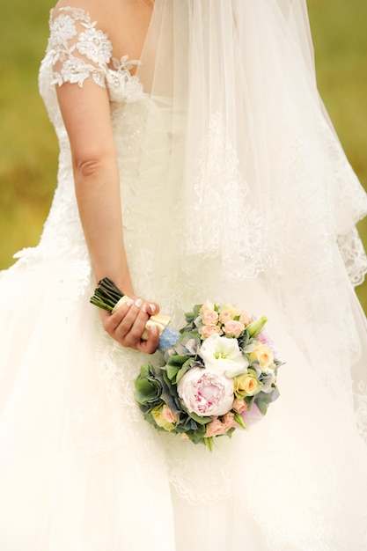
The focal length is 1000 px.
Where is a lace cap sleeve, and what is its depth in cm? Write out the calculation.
Pixel: (77, 48)
Edge pixels: (62, 8), (99, 85)
Span in pixels = sqrt((99 - 62)**2 + (85 - 8)**2) = 85 px
Physical span ~ 16.4 cm
Distance = focal length * physical span / span in pixels = 1000 * 16.4 / 85 = 192.9 cm
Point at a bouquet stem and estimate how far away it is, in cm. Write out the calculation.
Pixel: (119, 297)
Edge pixels: (96, 288), (176, 341)
Span in pixels = sqrt((176 - 96)**2 + (341 - 288)**2) = 96 px
Physical span ~ 17.8 cm
Distance = focal length * physical span / span in pixels = 1000 * 17.8 / 96 = 185.4 cm
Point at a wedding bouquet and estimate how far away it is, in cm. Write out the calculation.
Pixel: (207, 373)
Edge pixels: (91, 301), (275, 380)
Span in pixels = sqrt((275 - 91)**2 + (380 - 301)**2) = 200 px
Physical span ~ 35.3 cm
Distance = focal length * physical span / span in pixels = 1000 * 35.3 / 200 = 176.5 cm
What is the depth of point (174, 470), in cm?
182.1
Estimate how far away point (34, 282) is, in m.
2.008
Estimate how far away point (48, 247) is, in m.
2.055
